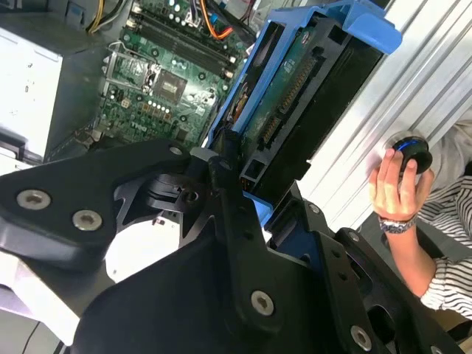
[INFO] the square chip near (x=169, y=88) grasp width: 0.040 m
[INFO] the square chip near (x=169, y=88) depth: 0.449 m
